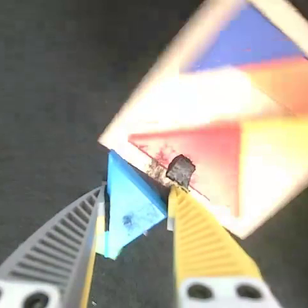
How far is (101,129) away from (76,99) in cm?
2.4

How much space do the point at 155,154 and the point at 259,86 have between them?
0.230 ft

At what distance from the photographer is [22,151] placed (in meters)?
0.182

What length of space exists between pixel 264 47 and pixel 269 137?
5.2cm

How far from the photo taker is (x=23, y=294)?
6.9cm

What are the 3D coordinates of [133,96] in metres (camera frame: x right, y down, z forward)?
(-0.012, -0.033, 0.168)

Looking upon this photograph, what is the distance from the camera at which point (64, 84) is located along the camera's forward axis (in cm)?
16.5

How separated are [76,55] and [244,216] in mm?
148

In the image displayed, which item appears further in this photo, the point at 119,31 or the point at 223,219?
the point at 223,219

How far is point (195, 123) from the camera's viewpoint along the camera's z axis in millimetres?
176

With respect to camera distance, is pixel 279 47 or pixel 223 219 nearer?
pixel 279 47

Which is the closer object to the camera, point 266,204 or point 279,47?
point 279,47

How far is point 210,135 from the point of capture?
179 millimetres

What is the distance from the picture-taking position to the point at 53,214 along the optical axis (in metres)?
0.203

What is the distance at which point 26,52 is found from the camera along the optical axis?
6.16 inches

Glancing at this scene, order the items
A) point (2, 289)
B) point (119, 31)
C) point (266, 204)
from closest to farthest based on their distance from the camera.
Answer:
point (2, 289) < point (119, 31) < point (266, 204)

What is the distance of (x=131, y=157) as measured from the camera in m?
0.181

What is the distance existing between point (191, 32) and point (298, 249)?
0.173 m

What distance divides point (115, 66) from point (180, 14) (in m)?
0.043

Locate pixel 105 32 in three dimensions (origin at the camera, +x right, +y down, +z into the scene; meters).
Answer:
(-0.026, -0.065, 0.154)

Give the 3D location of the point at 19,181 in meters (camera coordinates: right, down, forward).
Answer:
(-0.090, 0.019, 0.191)

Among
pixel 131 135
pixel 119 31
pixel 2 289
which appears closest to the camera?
pixel 2 289

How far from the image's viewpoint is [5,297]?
0.222 ft
